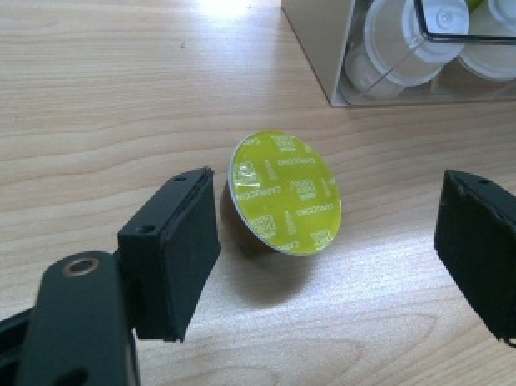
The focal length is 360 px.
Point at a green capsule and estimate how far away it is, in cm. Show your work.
Location: (285, 193)
Edge pixels: (247, 138), (321, 248)
Span in pixels = √((321 - 247)² + (248 - 138)²) = 133 px
Physical span ≈ 5.2 cm
Distance = focal length × physical span / span in pixels = 360 × 5.2 / 133 = 14.1 cm
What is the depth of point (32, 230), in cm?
14.8
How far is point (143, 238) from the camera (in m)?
0.071
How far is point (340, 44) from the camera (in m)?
0.210
